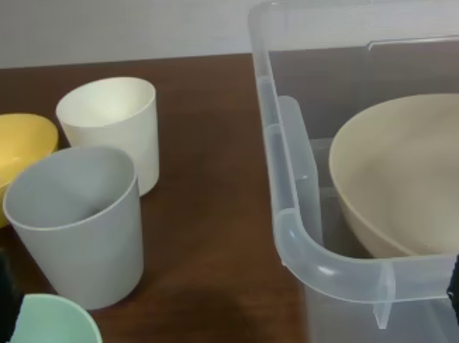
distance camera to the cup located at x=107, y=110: 38 centimetres.
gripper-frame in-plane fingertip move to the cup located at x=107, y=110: 11 centimetres left and 9 centimetres down.
